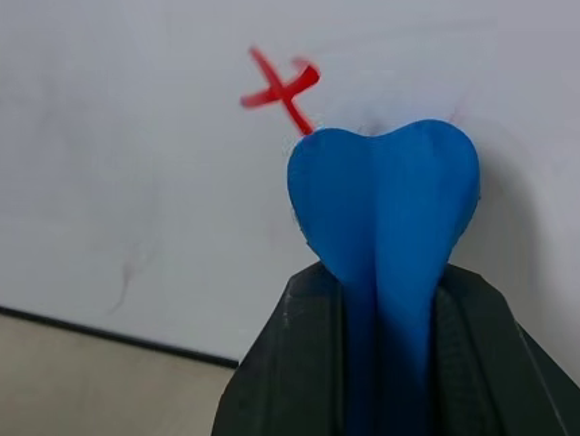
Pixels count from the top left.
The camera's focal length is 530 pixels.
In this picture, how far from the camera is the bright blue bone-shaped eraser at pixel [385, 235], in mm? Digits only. 86
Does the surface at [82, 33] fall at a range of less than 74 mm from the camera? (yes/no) no
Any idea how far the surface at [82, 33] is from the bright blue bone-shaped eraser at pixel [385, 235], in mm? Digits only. 77
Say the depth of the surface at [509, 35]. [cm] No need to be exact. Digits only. 9
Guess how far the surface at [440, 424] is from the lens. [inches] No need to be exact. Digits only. 3
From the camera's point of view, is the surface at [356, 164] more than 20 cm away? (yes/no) no
